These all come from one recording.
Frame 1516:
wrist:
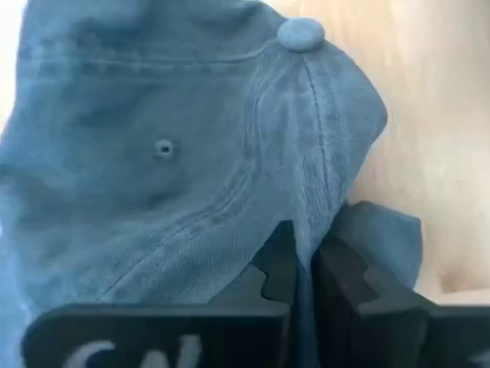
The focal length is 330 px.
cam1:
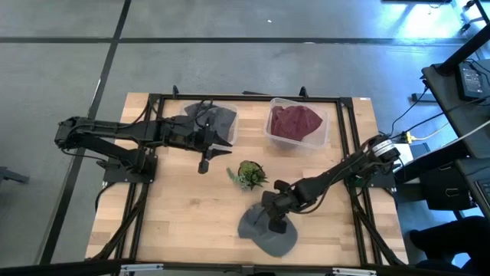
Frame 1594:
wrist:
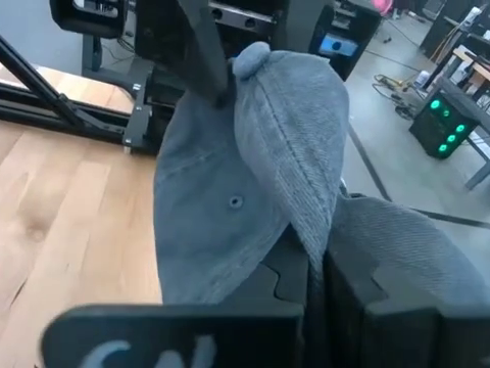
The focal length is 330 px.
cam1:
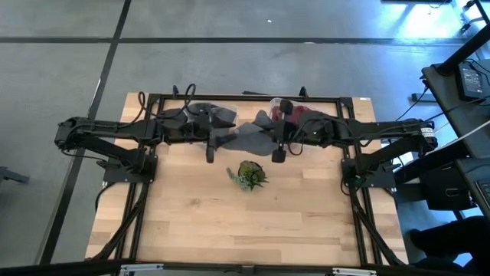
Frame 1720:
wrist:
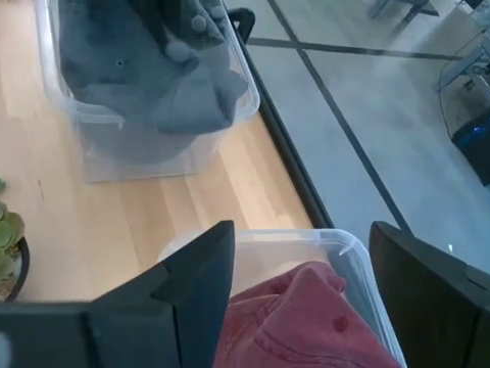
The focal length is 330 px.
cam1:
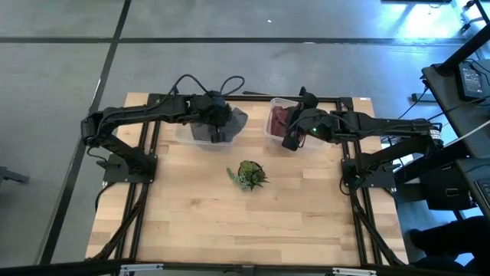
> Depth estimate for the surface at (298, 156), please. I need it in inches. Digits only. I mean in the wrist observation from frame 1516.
4.1
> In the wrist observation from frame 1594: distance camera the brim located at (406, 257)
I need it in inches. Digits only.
4.1
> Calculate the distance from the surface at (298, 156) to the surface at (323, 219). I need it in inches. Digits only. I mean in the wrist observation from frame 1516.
0.9
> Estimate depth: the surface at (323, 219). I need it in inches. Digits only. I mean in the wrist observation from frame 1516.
3.8
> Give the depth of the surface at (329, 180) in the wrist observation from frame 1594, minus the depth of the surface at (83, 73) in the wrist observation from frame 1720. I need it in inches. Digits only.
-7.9
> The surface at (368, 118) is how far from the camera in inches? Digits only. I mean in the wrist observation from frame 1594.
124.2
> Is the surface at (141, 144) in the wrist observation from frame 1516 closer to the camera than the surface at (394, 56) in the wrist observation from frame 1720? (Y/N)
Y
